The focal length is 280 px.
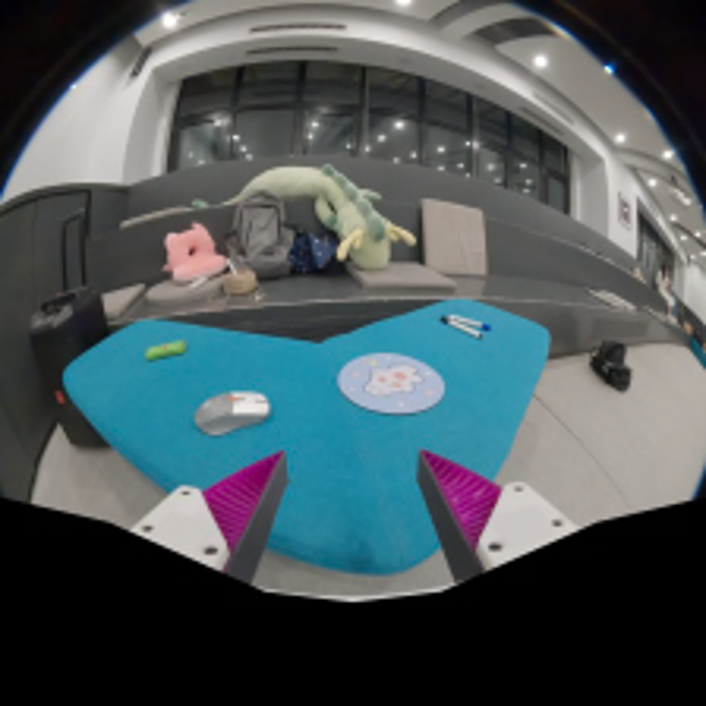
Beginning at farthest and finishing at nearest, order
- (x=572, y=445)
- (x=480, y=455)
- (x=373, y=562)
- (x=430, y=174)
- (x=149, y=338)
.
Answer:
(x=430, y=174) → (x=572, y=445) → (x=149, y=338) → (x=480, y=455) → (x=373, y=562)

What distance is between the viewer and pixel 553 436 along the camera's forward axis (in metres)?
0.91

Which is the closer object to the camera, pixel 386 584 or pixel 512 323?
pixel 386 584

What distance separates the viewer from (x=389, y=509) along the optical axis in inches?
10.94

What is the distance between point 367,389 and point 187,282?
1.05 meters

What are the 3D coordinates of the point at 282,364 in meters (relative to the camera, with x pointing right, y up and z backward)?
(-0.149, -0.025, -0.564)

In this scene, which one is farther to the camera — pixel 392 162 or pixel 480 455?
pixel 392 162

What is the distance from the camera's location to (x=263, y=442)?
0.36 m

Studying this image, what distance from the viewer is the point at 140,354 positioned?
0.57 m

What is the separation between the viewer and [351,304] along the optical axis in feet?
3.27

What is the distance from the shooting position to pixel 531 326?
2.773ft

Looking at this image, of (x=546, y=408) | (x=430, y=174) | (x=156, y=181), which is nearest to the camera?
(x=546, y=408)

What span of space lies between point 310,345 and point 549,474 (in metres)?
0.94

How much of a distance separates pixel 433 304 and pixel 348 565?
999 mm

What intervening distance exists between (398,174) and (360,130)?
1.16 meters

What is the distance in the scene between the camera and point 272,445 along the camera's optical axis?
361mm

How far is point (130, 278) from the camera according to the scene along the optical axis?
114.2 centimetres

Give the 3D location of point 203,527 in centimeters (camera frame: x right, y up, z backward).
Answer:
(-5.4, -6.3, -7.2)

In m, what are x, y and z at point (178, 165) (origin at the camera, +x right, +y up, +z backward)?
(-1.891, 2.009, -1.951)

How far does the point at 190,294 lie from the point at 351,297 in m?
0.65

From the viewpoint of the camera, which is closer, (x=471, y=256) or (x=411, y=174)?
(x=471, y=256)

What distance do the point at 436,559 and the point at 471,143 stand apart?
13.249ft

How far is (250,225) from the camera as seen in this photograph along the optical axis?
45.19 inches
